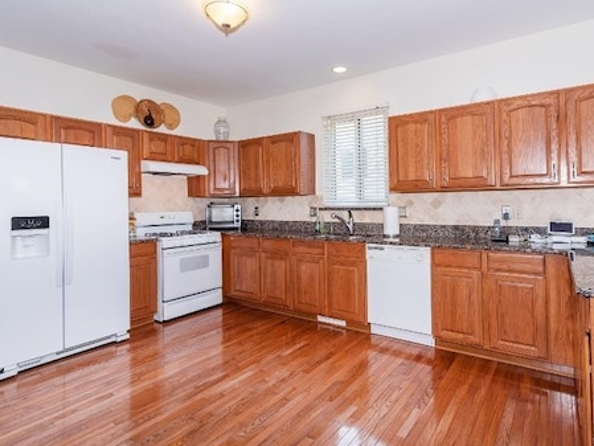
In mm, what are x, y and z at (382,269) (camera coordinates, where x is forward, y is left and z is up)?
(3393, -797, -426)

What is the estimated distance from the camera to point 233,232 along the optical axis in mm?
4858

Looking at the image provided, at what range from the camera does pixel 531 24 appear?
9.70 feet

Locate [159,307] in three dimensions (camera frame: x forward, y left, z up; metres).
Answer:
(4.07, 1.46, -0.91)

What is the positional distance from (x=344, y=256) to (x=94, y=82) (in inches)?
127

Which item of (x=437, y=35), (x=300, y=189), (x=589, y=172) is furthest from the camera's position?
(x=300, y=189)

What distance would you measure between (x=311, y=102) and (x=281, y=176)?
992mm

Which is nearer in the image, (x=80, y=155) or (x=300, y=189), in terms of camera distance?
(x=80, y=155)

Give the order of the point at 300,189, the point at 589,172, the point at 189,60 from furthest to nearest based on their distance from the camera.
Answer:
the point at 300,189
the point at 189,60
the point at 589,172

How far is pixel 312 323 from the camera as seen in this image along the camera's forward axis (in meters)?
3.93

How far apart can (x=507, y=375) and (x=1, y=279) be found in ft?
12.3

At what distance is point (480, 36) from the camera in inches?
125

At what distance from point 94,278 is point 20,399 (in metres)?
1.07

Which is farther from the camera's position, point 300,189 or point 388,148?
point 300,189

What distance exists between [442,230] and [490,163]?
823mm

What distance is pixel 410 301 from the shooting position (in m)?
3.23

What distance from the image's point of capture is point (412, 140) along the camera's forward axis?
11.3 ft

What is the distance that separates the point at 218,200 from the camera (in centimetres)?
542

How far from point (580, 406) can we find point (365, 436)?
3.63ft

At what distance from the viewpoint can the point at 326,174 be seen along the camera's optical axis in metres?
4.51

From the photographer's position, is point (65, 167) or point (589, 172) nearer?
point (589, 172)

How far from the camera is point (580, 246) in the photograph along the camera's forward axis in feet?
8.67

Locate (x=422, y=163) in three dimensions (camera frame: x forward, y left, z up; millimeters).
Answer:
(3384, -1161, 546)
